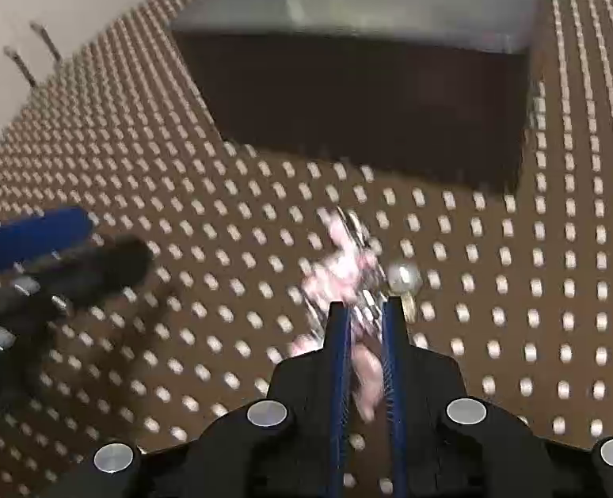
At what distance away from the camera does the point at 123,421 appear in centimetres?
16.7

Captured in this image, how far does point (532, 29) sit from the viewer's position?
0.429ft

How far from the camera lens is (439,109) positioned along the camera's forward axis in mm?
158

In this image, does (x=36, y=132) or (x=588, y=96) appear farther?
(x=36, y=132)

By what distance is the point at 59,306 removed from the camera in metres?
0.133

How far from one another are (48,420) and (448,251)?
0.174 m

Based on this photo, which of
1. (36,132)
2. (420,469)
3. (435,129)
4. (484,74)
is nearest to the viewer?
(420,469)

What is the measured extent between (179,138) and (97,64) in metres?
0.152

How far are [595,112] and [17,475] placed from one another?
0.300 metres

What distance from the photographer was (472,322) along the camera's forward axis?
0.510ft

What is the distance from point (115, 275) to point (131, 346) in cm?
4.3

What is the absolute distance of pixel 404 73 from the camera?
0.498 ft

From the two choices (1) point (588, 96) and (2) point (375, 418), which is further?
(1) point (588, 96)

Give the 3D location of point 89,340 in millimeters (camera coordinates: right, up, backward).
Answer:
(-94, -41, -195)

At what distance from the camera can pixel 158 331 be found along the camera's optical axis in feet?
0.611

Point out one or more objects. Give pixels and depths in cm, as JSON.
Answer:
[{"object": "jewelry", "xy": [348, 272], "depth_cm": 17.6}, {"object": "box", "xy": [376, 55], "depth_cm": 15.1}]

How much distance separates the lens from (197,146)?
0.801 ft

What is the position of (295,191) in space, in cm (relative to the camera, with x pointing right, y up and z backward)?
(-0.5, 2.4, -20.8)
